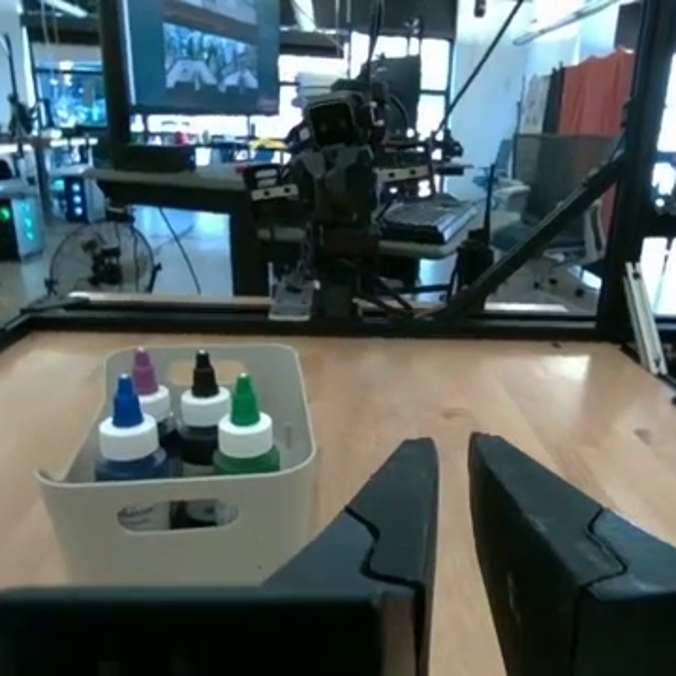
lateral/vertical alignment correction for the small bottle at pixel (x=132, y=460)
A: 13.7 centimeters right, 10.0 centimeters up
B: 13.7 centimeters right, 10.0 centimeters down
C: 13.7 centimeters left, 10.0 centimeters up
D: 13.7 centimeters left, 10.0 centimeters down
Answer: D
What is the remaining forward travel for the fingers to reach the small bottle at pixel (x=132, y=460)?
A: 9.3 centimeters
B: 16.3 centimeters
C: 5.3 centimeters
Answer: B
